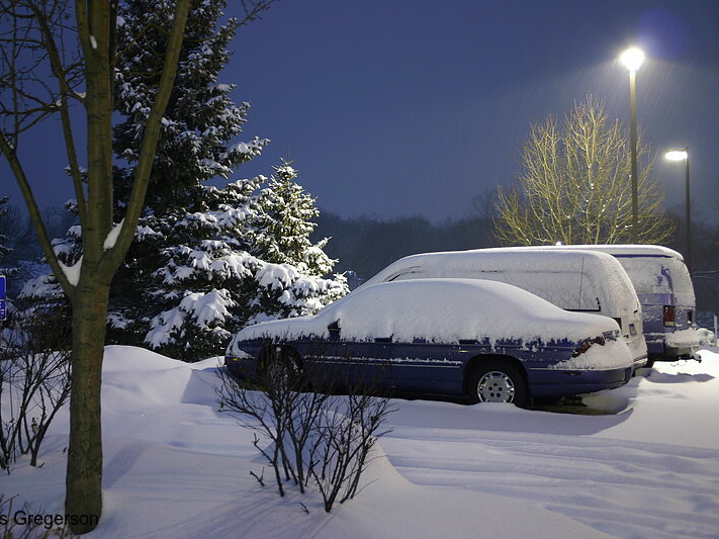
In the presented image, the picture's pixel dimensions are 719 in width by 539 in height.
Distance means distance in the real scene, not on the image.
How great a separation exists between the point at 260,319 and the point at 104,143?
50.9 ft

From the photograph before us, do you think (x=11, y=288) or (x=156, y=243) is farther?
(x=11, y=288)

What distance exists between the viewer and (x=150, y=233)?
15.8 m

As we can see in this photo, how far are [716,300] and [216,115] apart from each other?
45491 mm

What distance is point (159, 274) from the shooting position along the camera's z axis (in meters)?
16.2

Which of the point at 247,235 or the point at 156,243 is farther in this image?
the point at 247,235

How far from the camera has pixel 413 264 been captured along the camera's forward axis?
35.1ft

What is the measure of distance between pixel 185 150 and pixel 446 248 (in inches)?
1872

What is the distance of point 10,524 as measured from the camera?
3.27 meters

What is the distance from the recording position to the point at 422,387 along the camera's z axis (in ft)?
26.1

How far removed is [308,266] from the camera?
2233 centimetres

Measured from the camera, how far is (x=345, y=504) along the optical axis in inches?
152

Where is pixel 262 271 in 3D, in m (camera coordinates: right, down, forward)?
(-2.63, 0.05, 17.01)

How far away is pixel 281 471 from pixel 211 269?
11.9 metres

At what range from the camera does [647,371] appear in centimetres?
1058

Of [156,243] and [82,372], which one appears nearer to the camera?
[82,372]

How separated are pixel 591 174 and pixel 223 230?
1257 centimetres

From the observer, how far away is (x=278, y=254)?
71.6 ft

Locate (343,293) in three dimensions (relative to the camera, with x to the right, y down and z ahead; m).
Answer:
(-0.52, 0.77, 20.12)

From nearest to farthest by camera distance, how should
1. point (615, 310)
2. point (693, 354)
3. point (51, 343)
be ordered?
1. point (51, 343)
2. point (615, 310)
3. point (693, 354)

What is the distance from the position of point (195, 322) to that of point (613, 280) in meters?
9.91

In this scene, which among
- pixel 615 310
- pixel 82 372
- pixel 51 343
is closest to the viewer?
pixel 82 372

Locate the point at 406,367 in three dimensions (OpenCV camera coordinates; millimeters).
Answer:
(588, 1245, 8043)
